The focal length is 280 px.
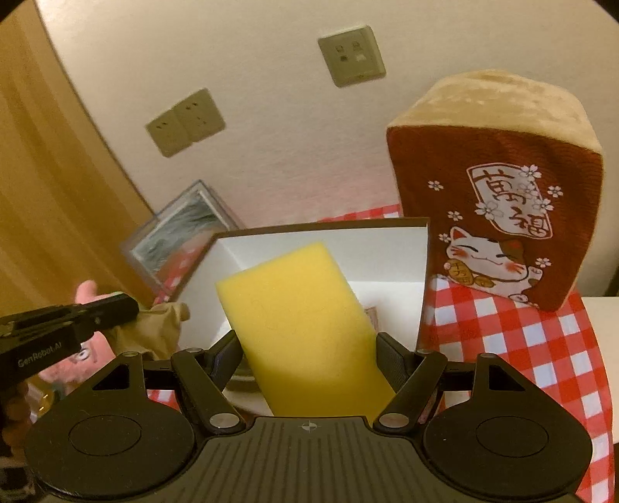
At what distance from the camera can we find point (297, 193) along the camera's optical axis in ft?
1.875

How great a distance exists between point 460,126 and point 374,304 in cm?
26.2

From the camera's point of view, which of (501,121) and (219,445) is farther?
(501,121)

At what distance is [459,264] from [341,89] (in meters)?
0.325

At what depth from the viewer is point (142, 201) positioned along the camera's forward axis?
626 millimetres

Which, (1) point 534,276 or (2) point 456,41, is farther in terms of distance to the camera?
(2) point 456,41

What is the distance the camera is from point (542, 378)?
0.752 feet

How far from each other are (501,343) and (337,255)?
253 mm

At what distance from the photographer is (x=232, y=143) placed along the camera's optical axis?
50.8 centimetres

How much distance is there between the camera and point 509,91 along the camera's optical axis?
0.714ft

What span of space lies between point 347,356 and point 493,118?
23.9cm

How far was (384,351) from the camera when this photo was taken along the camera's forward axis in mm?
121

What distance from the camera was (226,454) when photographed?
0.045m

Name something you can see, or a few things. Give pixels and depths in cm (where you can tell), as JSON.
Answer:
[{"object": "yellow sponge", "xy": [298, 310], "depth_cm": 14.1}, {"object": "red checked tablecloth", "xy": [542, 348], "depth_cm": 25.1}, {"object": "red cat cushion", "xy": [499, 217], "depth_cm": 24.9}, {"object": "brown box", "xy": [387, 248], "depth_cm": 36.4}, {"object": "cloth", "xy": [159, 325]}]

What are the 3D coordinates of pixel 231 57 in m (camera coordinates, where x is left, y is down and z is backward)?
(0.132, -0.354, -0.383)

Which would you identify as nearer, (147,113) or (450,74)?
(450,74)

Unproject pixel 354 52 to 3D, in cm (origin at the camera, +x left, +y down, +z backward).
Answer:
(-7.0, -33.0, -35.3)

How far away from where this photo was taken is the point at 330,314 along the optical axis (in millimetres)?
140
